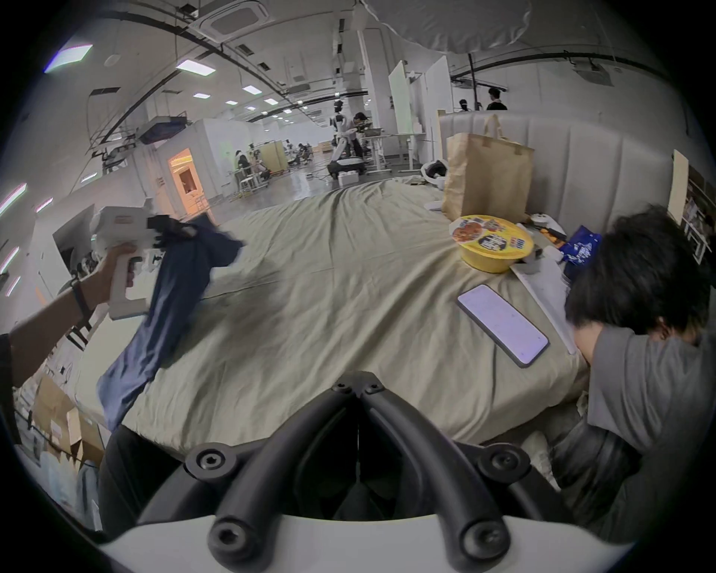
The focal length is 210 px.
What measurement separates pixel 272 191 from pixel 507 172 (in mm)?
5088

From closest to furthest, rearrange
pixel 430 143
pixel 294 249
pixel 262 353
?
pixel 262 353, pixel 294 249, pixel 430 143

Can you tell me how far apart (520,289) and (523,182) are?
30.4cm

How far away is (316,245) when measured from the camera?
1.950 ft

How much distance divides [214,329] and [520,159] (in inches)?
32.54

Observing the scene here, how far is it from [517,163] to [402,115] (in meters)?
4.094

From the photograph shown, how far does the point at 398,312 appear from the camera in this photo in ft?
1.154

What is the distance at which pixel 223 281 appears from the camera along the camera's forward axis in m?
0.534

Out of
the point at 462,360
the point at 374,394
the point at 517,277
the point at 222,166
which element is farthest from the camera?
the point at 222,166

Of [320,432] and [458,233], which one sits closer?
[320,432]

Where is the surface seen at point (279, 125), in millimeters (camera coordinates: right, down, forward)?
(-2558, -5256, 5308)

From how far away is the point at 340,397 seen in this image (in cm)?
8.5

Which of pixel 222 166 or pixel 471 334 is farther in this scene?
pixel 222 166

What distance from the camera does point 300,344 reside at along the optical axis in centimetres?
33.2

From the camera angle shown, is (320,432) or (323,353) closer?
(320,432)

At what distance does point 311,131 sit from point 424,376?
750.9 cm

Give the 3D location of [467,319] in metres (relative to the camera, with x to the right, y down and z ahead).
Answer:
(0.178, 0.053, 0.313)

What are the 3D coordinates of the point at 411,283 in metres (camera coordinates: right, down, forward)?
(0.104, -0.006, 0.401)

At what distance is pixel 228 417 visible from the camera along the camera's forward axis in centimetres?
23.7

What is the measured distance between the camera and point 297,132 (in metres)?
5.506

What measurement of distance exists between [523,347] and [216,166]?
778.9cm

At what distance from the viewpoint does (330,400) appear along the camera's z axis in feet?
0.267

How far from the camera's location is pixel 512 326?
0.278m
